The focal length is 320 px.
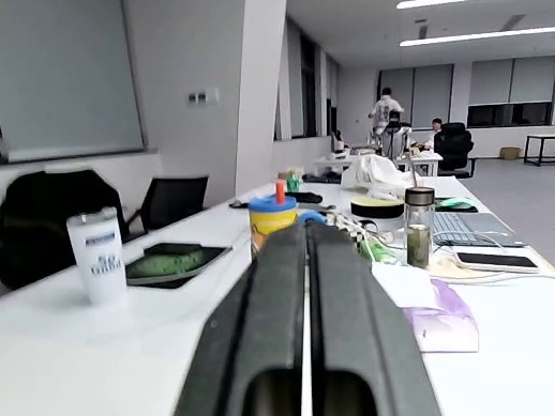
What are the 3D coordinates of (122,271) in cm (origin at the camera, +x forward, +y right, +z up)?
(68.5, -31.5, -13.0)

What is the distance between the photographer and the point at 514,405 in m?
0.34

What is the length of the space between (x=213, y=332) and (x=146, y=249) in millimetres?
963

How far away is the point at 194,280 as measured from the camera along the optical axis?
738 millimetres

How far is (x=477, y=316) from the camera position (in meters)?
0.51

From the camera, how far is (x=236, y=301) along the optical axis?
6.7 cm

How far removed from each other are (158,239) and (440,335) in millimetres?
895

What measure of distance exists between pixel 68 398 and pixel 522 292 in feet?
2.39

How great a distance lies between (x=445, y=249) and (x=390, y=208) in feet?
1.19

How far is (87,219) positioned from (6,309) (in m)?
0.24

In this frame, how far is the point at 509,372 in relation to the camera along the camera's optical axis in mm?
387

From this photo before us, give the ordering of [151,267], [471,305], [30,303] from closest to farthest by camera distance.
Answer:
[471,305]
[30,303]
[151,267]

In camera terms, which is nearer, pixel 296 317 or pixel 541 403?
pixel 296 317

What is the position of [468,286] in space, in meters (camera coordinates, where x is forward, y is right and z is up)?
(0.608, 0.373, -0.153)

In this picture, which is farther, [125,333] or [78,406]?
[125,333]

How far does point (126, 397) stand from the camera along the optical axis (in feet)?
1.32

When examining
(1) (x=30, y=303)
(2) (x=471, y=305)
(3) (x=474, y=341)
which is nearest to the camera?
(3) (x=474, y=341)

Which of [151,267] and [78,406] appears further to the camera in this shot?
[151,267]

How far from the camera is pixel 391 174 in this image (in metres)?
1.51

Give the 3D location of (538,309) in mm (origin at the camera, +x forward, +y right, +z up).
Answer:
(510, 435, -170)

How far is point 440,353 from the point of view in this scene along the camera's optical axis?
1.424ft

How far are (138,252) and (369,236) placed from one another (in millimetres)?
647

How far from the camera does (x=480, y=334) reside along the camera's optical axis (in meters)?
0.47
